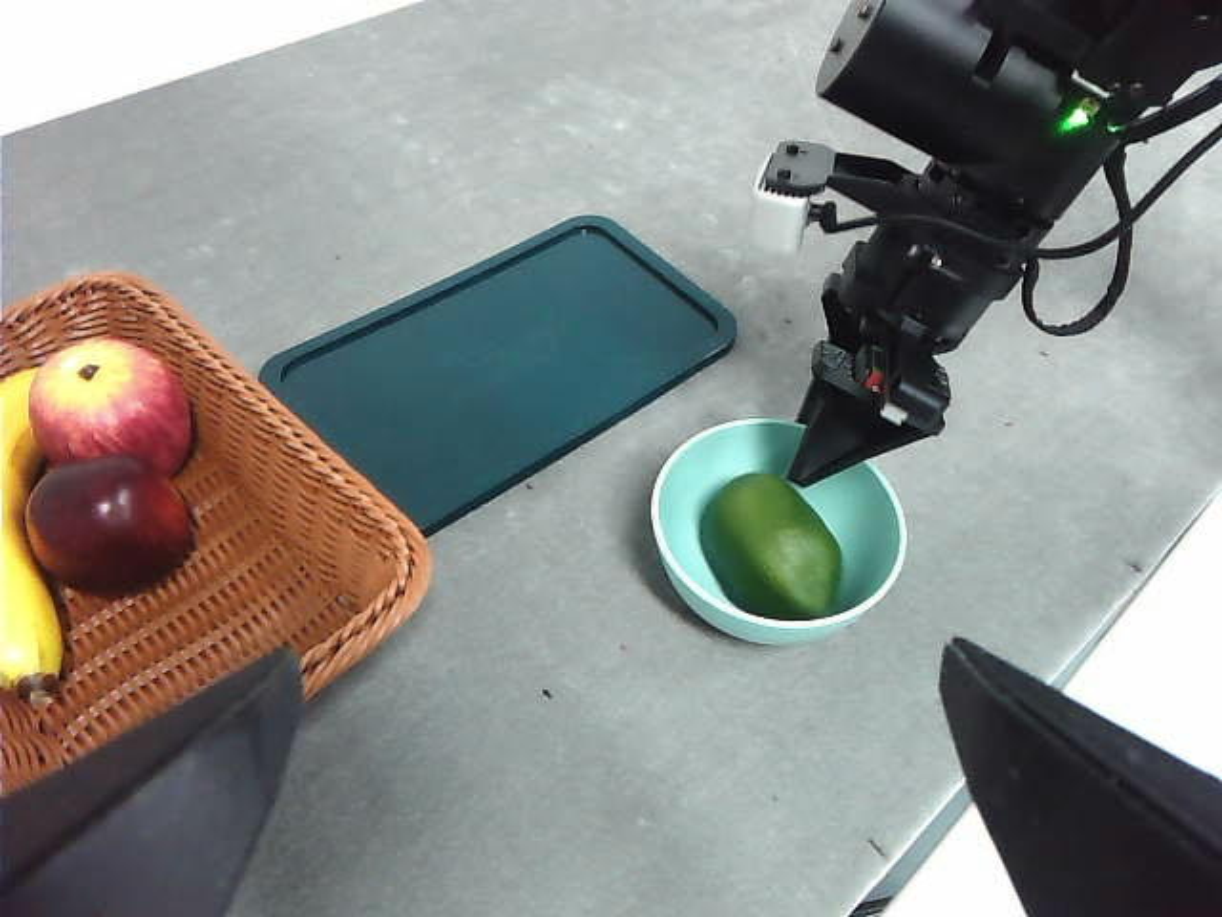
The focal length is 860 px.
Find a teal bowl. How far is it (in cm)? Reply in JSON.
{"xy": [671, 526], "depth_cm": 43.4}
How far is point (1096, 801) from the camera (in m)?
0.09
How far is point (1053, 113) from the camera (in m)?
0.32
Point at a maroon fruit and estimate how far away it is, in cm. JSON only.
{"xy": [107, 526], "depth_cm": 38.1}
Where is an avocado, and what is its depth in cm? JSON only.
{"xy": [774, 547], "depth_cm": 41.3}
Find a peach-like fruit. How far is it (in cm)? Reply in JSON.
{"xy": [111, 405], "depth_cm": 41.0}
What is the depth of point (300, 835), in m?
0.36
